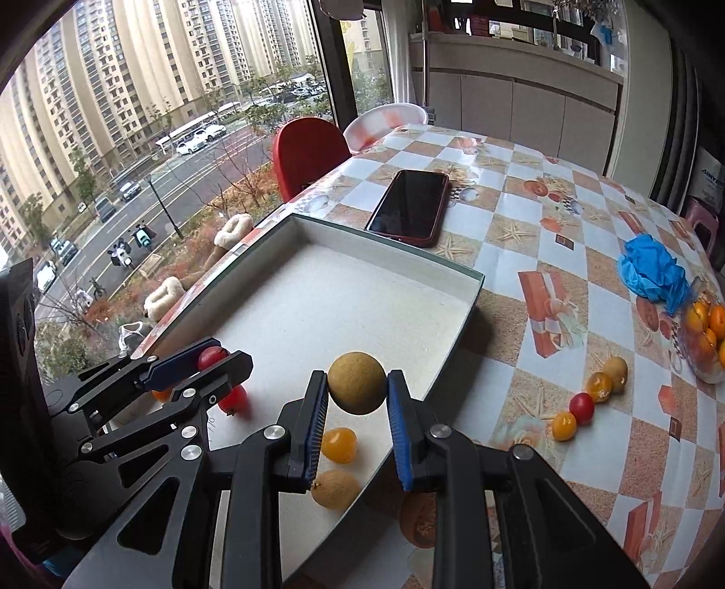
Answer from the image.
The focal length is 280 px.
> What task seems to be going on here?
The grippers seem to be moving small fruits between the table and the white tray.
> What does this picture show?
Black grippers work over a table with a checked, patterned cloth, a white tray and small round fruits, beside a window looking out on a street and tall apartment buildings.
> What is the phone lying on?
The phone is lying on the patterned tablecloth, next to the white tray.
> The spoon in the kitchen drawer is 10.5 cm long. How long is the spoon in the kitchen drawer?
The spoon in the kitchen drawer is 10.5 cm long.
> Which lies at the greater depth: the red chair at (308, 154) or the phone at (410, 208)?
The red chair.
